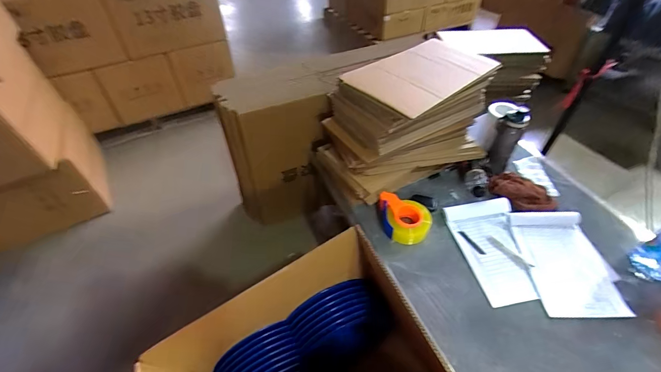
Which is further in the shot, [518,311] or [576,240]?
[576,240]

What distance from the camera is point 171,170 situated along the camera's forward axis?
2.133 meters

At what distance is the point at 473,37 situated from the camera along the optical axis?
1.455 meters

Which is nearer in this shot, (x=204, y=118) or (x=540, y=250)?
(x=540, y=250)

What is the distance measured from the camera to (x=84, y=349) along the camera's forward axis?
4.043 ft

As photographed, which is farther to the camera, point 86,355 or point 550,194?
point 86,355

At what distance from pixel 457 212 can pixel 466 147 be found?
0.227 meters

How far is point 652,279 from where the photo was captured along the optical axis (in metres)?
0.867

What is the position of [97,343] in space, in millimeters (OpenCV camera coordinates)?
(-888, 601, 1247)

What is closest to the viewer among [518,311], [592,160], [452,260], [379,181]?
[518,311]

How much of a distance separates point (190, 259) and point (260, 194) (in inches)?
16.05

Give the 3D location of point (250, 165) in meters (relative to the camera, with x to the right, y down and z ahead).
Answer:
(-0.309, -0.078, 1.272)

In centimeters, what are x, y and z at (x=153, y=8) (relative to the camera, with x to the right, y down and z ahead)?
(-84.6, -84.8, 156.8)

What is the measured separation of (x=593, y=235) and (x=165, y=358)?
1217 mm

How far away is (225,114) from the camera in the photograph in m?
1.070

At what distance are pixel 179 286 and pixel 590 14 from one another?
9.113ft

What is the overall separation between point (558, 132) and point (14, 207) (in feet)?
8.062

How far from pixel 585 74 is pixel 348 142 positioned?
3.465 ft

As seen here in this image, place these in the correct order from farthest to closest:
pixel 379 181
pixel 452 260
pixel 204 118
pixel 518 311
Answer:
pixel 204 118 → pixel 379 181 → pixel 452 260 → pixel 518 311

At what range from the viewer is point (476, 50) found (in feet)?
4.898

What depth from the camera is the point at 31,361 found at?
1188 millimetres

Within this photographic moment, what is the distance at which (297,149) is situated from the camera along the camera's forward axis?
1.229 meters

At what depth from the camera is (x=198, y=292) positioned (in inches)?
51.55
